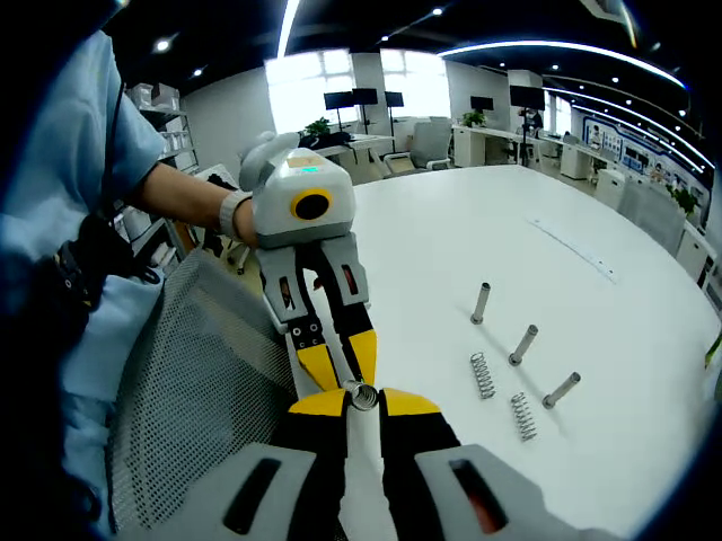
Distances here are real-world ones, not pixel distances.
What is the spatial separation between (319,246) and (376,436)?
7.27 inches

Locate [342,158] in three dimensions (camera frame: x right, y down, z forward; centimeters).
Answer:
(-27.5, -140.9, 252.7)

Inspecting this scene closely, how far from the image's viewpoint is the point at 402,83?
3.561 metres

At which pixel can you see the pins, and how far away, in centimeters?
(522, 344), 20.5 centimeters

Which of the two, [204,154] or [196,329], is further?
[204,154]

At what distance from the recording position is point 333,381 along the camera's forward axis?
0.148m

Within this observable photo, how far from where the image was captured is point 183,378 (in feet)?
0.523

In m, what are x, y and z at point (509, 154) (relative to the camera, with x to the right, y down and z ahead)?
(2.432, -2.096, 3.092)

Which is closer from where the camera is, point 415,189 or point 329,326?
point 329,326

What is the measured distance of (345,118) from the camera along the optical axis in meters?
3.745

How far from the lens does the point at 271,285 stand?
16.6 cm

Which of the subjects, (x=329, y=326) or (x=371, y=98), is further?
(x=371, y=98)

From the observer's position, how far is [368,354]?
0.537 feet

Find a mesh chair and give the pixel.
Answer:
[192,406]

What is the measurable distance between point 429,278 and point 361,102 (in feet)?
14.590

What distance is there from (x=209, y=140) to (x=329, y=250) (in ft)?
15.357

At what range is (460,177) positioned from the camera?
0.766 meters

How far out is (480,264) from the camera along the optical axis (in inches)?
14.73

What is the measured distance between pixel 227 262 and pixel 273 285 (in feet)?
7.260
